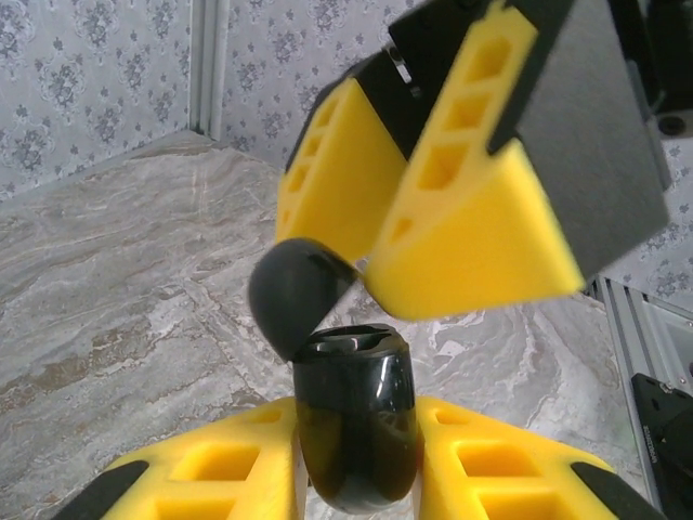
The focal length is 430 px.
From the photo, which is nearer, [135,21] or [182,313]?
[182,313]

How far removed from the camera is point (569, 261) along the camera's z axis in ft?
0.238

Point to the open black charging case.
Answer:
(355, 433)

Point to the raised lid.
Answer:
[295, 301]

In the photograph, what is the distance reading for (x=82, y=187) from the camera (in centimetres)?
52.5

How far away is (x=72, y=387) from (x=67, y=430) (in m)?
0.037

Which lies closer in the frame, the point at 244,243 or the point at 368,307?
the point at 368,307

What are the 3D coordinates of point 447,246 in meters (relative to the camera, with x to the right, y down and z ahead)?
(0.017, -0.002, 0.071)

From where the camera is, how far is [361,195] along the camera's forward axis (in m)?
0.121

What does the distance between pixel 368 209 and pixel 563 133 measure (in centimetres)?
6.2

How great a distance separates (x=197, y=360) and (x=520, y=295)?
348mm

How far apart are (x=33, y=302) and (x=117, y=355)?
99 millimetres

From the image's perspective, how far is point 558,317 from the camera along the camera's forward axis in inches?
22.09

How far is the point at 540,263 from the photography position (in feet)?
0.236

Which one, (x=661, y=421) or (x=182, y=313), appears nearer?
(x=182, y=313)

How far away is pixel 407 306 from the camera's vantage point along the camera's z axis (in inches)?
3.04

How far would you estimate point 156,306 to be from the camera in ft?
1.342

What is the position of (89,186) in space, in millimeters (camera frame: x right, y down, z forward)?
(-322, -92, 531)

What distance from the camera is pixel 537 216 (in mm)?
68
